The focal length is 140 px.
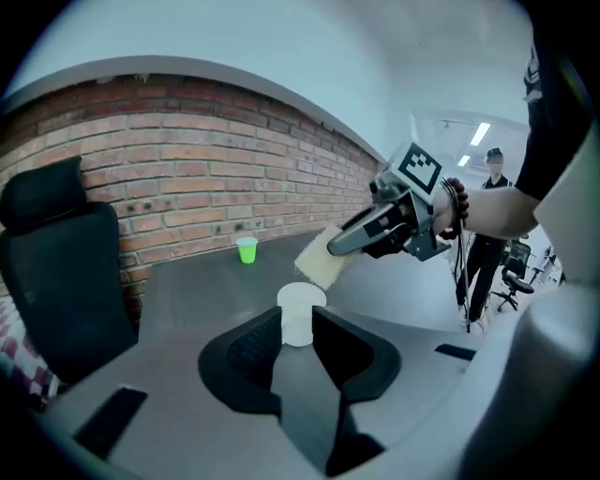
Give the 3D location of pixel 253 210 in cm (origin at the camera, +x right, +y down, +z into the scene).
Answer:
(-22.5, -13.2, 65.6)

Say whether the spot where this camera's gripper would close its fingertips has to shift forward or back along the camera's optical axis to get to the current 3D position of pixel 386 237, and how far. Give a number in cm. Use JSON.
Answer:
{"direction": "forward", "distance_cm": 7.3}

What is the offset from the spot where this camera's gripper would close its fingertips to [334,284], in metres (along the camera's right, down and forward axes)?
(0.100, 0.096, 0.322)

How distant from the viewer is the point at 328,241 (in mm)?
214

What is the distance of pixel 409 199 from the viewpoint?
0.153 meters

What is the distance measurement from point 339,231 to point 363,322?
0.240 meters

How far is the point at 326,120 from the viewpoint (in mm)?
686

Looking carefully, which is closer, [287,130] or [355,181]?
[287,130]

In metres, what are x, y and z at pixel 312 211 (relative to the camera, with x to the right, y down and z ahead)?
(0.084, -0.181, 0.950)

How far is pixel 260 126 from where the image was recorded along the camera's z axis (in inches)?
21.24

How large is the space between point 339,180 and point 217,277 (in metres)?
1.063

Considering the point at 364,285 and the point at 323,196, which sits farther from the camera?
the point at 323,196

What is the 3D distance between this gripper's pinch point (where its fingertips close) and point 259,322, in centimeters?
4.7

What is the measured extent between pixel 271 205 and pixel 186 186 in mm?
400

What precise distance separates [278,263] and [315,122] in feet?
2.833

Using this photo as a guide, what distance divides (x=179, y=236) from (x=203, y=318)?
37.2 centimetres

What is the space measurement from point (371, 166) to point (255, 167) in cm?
141.0

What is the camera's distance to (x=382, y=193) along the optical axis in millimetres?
192

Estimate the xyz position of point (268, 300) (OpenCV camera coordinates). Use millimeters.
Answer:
(-83, 165, 349)

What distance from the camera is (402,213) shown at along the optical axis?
0.541 ft

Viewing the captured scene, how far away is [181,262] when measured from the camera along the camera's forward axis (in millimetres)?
456

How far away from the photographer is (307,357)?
8.40 inches

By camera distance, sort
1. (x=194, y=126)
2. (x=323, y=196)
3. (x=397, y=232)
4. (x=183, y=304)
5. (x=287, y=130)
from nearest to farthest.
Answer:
(x=397, y=232)
(x=183, y=304)
(x=194, y=126)
(x=287, y=130)
(x=323, y=196)

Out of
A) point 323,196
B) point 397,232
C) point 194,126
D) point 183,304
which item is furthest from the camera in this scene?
point 323,196

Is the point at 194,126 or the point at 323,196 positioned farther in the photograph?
the point at 323,196

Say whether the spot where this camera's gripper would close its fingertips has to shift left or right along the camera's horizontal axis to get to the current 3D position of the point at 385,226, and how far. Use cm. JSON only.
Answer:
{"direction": "right", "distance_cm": 10.6}

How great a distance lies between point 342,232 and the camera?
194mm
